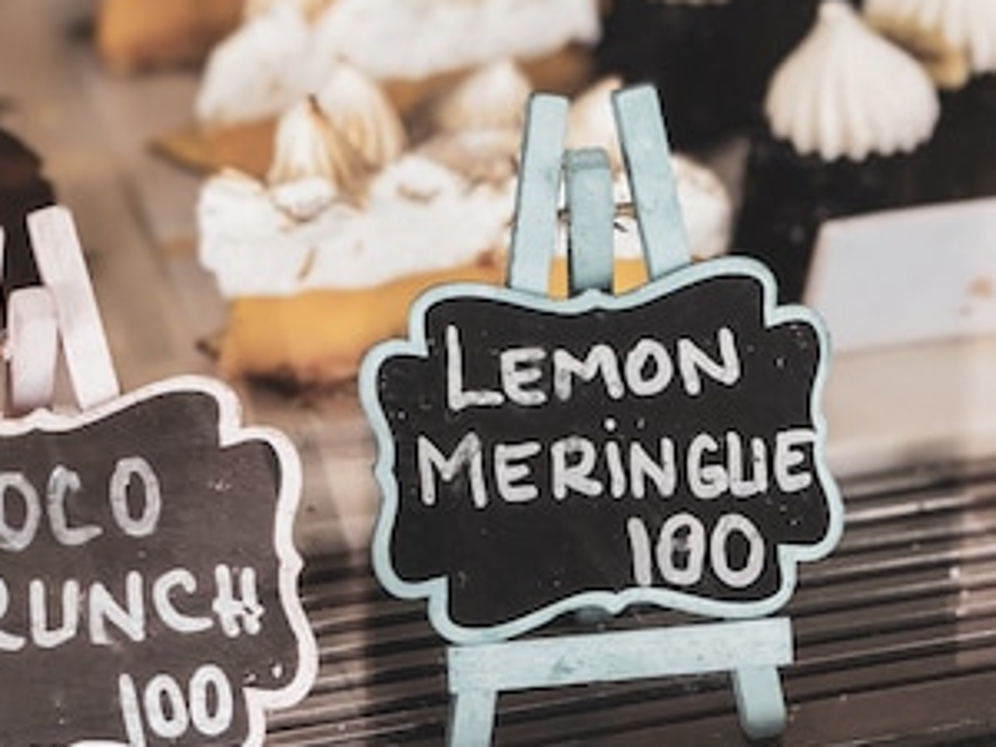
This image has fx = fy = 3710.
The estimated distance from the light blue wooden easel @ (595, 273) to the white wooden easel @ (14, 393) is 111 millimeters.
In this image, the depth of the dessert label holder @ (44, 585) is roughly 689 millimeters.
The z-distance from the camera to the white wooden easel @ (14, 393) is 688 millimeters.
Between the surface at (582, 31) and the surface at (433, 419), the greater distance from the camera belongs to the surface at (582, 31).
